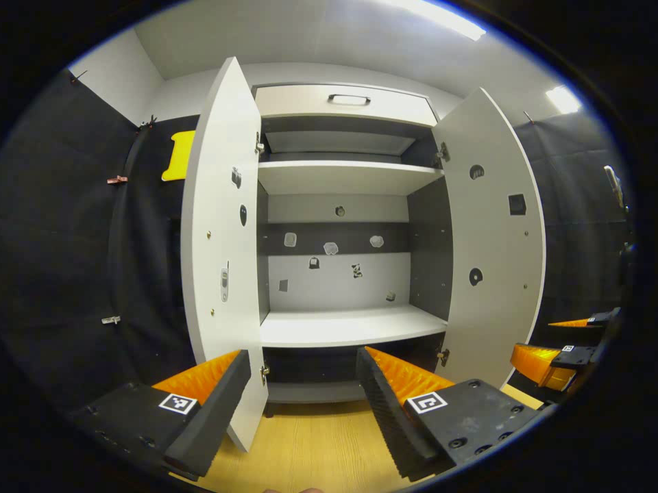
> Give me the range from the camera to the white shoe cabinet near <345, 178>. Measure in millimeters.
576 mm
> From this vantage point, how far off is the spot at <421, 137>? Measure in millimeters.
558 mm
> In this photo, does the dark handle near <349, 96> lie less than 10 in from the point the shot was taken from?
no
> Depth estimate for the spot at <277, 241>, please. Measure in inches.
29.2 in
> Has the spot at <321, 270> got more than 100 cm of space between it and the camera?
no
